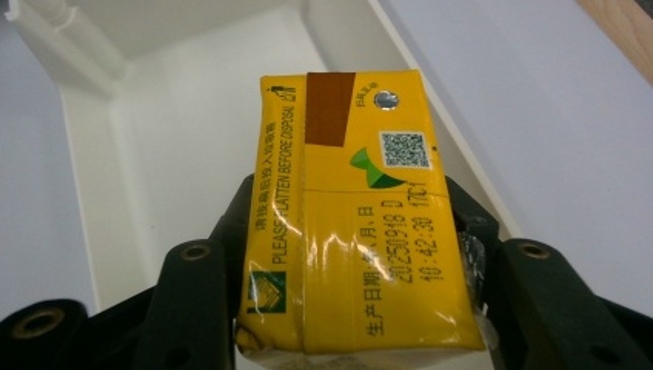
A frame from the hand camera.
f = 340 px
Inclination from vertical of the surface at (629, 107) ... 90°
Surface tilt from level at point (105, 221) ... 62°
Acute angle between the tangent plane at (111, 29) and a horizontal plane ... 85°
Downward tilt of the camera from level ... 70°
